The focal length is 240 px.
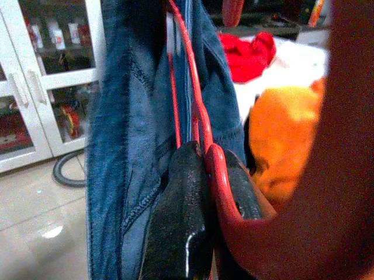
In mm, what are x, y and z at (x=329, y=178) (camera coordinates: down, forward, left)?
(9, 49, -30)

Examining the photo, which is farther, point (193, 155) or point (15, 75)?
point (15, 75)

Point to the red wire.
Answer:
(206, 129)

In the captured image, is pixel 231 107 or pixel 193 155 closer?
pixel 193 155

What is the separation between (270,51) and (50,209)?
101.4 cm

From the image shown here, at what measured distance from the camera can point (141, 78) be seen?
0.577ft

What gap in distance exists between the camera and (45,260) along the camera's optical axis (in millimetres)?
821

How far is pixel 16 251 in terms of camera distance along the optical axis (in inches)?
33.30

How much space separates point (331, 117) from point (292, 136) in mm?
245

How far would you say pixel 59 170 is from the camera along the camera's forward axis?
1.168 meters

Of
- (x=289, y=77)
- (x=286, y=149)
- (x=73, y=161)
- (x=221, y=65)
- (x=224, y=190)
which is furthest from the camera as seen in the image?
(x=73, y=161)

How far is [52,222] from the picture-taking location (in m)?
0.937

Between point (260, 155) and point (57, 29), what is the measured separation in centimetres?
100.0

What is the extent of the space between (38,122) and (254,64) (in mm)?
999

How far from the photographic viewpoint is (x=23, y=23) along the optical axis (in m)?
0.852

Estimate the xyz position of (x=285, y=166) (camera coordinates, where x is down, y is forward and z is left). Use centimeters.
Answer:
(3.2, 26.5, -11.3)

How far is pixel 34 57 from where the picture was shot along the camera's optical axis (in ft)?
3.048

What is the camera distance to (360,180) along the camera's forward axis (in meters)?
0.046
